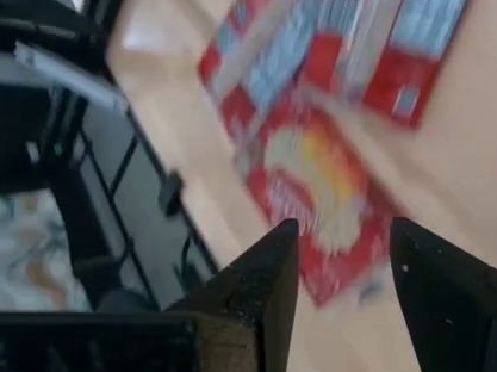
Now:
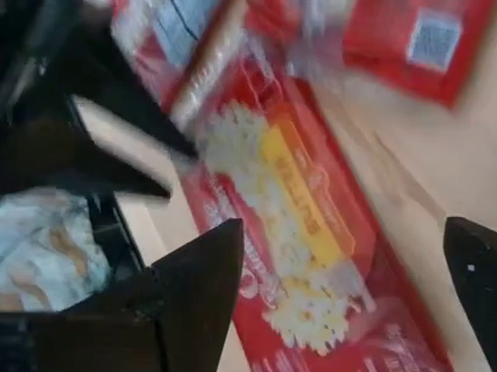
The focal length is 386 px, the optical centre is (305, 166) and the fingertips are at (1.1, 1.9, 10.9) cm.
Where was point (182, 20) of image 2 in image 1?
[267, 78]
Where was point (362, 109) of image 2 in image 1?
[370, 125]
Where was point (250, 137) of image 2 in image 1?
[298, 143]
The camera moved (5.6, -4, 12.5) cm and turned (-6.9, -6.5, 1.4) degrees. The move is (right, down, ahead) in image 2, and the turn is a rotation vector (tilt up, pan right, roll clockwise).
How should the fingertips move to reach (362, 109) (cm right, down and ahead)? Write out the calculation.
In image 1: (370, 125)
Lens distortion: small
Without the rotation = (370, 125) rotated by (6.9, 6.5, -1.4) degrees = (416, 73)
Disparity in x = 416 - 362 = 54 px
Pixels from centre = 416 - 305 = 111 px
Depth = (focal length × move right - pixels from centre × move ahead) / disparity = (386 × 5.6 - 111 × 12.5) / 54 = (2161.6 - 1387.5) / 54 = 774.1 / 54 = 14.3 cm
Right of the camera = (x - centre x) × depth / focal length = (362 - 305) × 14.3 / 386 = 2.1 cm
Down from the camera = (y - centre y) × depth / focal length = (109 - 166) × 14.3 / 386 = -2.1 cm
Offset = (right, down, depth) - fingertips = (2.1, -2.1, 14.3) - (1.1, 1.9, 10.9) = (1.0, -4.0, 3.4) cm
If I closed now, would that point be between the fingertips? no
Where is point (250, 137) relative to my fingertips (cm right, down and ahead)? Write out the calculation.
In image 1: (298, 143)
Lens distortion: small
Without the rotation = (298, 143) rotated by (6.9, 6.5, -1.4) degrees = (341, 95)
Disparity in x = 341 - 250 = 91 px
Pixels from centre = 341 - 305 = 36 px
Depth = (focal length × move right - pixels from centre × move ahead) / disparity = (386 × 5.6 - 36 × 12.5) / 91 = (2161.6 - 450) / 91 = 1711.6 / 91 = 18.8 cm
Right of the camera = (x - centre x) × depth / focal length = (250 - 305) × 18.8 / 386 = -2.7 cm
Down from the camera = (y - centre y) × depth / focal length = (137 - 166) × 18.8 / 386 = -1.4 cm
Offset = (right, down, depth) - fingertips = (-2.7, -1.4, 18.8) - (1.1, 1.9, 10.9) = (-3.8, -3.3, 7.9) cm
If I closed now, would that point be between the fingertips? no
